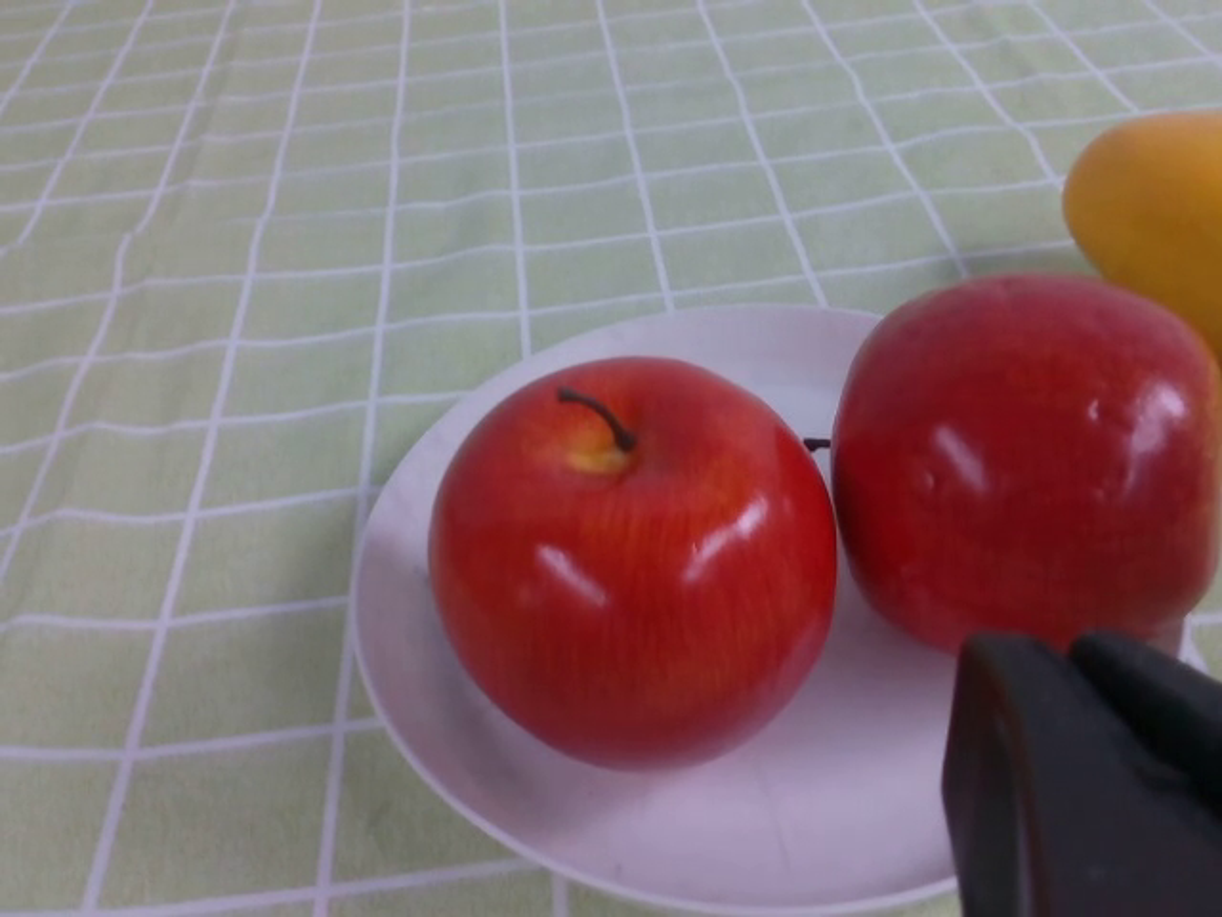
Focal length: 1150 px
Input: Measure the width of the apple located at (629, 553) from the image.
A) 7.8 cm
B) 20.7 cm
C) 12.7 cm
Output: A)
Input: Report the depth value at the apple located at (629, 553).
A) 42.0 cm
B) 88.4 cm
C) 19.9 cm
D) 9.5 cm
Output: C)
